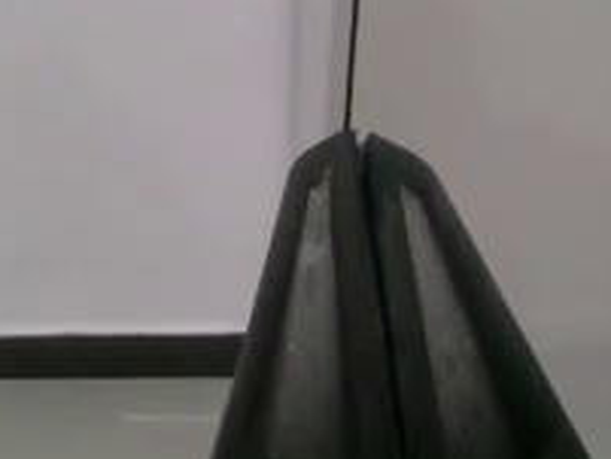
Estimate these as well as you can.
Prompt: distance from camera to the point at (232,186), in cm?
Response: about 99.2 cm

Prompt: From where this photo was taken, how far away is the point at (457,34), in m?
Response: about 0.504 m

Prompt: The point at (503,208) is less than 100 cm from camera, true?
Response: yep

